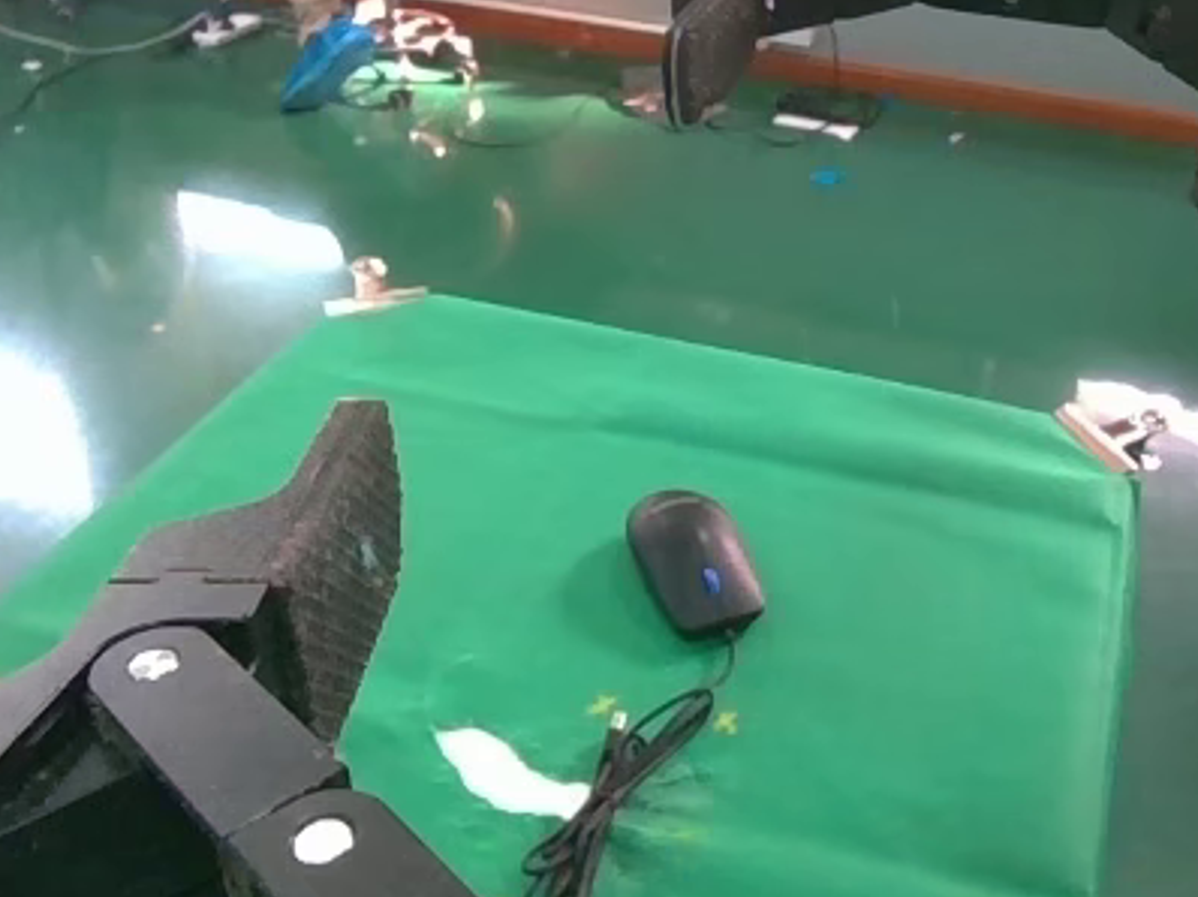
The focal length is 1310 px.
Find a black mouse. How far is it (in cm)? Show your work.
Pixel: (693, 558)
Edge pixels: (657, 490), (730, 636)
Span in the image = √((730 − 657)² + (636 − 490)²) = 163 px
Actual span ≈ 9.1 cm
Depth = focal length × actual span / span in the image = 1310 × 9.1 / 163 = 73.1 cm
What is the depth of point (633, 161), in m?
3.141
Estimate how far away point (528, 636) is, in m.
0.707
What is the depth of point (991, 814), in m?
0.620
